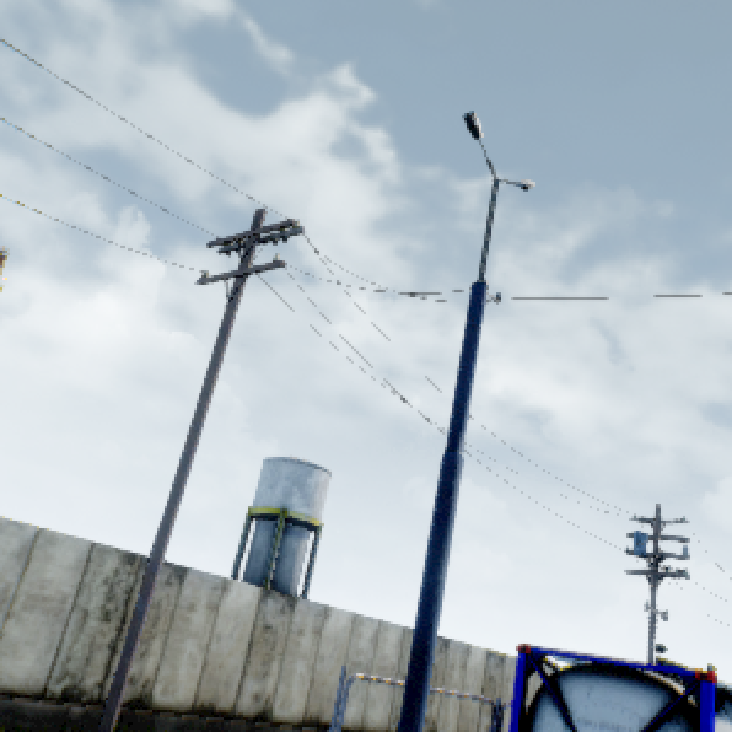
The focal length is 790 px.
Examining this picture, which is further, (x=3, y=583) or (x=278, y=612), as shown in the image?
(x=278, y=612)

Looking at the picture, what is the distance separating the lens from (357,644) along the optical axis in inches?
891

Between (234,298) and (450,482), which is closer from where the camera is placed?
(450,482)

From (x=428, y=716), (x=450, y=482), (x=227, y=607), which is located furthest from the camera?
(x=428, y=716)

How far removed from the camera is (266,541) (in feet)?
149

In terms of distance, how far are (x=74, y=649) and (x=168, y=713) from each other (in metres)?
2.85

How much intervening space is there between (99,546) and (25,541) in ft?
5.18

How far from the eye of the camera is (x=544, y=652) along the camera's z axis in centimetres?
1211

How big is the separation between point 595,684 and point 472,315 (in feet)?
18.6

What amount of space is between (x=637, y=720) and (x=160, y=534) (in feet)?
24.9

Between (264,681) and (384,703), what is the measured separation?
16.3 feet

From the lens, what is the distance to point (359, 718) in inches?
885

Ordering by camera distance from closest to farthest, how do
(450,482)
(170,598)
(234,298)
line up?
(450,482) → (234,298) → (170,598)

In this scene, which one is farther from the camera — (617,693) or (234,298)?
(234,298)

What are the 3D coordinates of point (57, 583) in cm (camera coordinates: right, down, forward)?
(-599, 427, 1614)

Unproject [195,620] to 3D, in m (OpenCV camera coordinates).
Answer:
(-3.81, 5.78, 18.54)

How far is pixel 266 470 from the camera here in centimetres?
4711

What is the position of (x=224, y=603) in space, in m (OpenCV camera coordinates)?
(-3.26, 5.60, 19.20)

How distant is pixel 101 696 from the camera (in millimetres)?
16700

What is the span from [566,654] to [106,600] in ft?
31.9

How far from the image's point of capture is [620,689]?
11.3 meters

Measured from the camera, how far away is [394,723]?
2356 cm

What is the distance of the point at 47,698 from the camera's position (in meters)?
15.9
